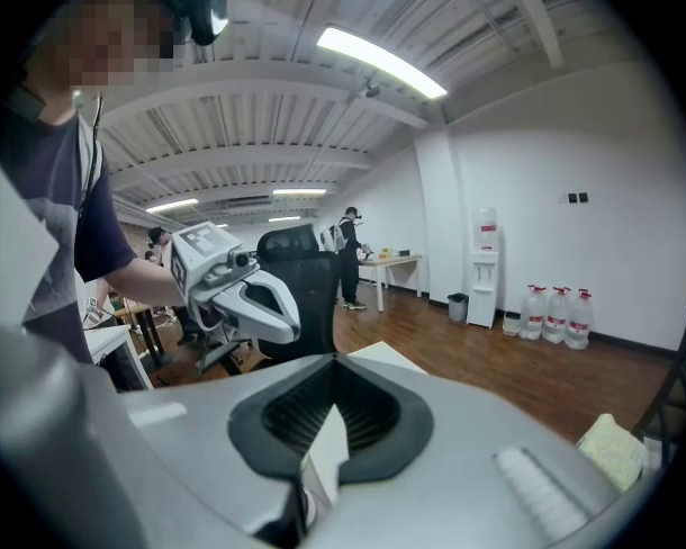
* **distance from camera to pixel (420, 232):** 9.0 feet
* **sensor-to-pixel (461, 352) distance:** 4.4 feet
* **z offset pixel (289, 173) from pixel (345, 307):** 3.1 feet
